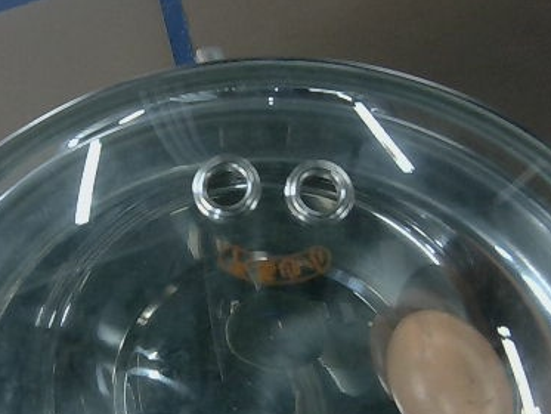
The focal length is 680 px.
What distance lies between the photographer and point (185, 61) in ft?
1.08

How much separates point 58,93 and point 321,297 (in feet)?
0.54

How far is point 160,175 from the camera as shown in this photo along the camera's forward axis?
21.7cm

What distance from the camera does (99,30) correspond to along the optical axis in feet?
1.08

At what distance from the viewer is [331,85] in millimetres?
200

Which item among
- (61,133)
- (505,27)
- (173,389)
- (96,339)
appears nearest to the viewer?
(61,133)

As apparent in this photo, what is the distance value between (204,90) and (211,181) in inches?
1.25

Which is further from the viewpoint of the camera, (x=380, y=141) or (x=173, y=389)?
(x=173, y=389)

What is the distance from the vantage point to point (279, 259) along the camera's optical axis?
27.1 cm

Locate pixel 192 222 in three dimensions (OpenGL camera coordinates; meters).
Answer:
(-0.030, -0.006, -0.250)

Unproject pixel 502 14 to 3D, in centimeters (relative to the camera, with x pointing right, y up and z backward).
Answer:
(10.2, 8.6, -32.3)

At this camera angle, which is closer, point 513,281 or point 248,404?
point 513,281

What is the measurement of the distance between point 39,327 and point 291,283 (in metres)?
0.10

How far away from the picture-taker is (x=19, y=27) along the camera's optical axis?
32.9 cm

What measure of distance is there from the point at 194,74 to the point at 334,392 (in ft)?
0.49

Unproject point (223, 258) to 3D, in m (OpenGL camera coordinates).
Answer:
(-0.021, -0.020, -0.271)

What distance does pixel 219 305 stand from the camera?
0.28 meters

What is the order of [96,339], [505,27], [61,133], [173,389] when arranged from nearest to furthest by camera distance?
[61,133] → [96,339] → [173,389] → [505,27]

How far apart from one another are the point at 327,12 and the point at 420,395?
6.95 inches

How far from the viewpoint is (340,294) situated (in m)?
0.28

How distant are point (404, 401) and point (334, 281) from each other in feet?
0.17

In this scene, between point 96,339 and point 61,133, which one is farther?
point 96,339

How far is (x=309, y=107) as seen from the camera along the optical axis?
204 mm
